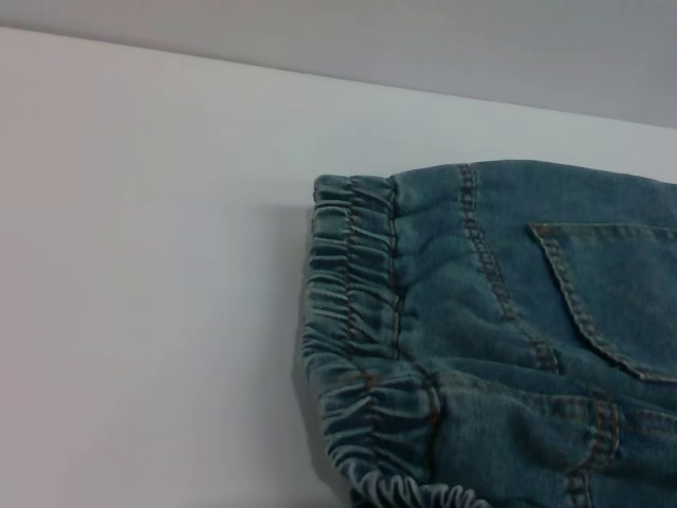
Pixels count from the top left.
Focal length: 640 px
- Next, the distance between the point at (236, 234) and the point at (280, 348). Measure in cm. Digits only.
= 7.2
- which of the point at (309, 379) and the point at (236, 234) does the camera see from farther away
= point at (236, 234)
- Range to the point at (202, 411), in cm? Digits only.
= 30.3
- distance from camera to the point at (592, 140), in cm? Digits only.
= 46.6
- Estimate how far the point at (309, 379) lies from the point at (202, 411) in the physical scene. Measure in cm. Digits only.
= 5.2
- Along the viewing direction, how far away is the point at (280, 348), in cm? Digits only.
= 32.9
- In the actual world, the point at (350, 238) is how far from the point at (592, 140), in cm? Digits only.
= 22.0
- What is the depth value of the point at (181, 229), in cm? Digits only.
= 35.4
